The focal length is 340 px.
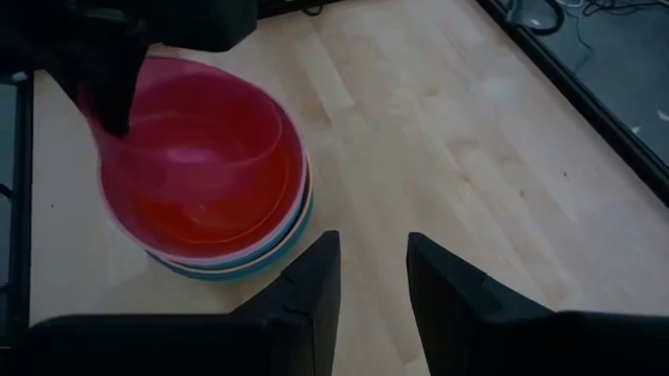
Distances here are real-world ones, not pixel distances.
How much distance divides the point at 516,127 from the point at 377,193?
227 mm

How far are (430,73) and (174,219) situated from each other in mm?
420

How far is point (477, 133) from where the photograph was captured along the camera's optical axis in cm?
46.6

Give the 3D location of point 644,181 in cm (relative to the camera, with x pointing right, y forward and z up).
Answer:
(39.6, 43.5, 1.1)

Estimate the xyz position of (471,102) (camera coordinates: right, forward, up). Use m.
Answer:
(0.194, 0.492, 0.126)

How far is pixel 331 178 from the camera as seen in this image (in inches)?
16.74

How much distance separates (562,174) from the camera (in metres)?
0.44

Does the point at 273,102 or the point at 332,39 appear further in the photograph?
the point at 332,39

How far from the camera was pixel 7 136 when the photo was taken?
1.471 feet

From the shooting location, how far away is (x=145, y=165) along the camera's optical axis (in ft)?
0.75

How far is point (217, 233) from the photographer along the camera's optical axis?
0.27 m

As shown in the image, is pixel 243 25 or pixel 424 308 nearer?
pixel 424 308

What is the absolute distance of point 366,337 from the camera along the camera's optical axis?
0.34 metres

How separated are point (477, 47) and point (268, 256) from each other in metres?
0.48

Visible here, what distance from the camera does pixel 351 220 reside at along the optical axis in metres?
0.40

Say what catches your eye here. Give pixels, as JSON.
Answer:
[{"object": "translucent pink-red bowl", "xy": [199, 157]}]

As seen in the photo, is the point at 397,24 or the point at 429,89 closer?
the point at 429,89

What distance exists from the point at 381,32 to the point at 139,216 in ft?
1.54
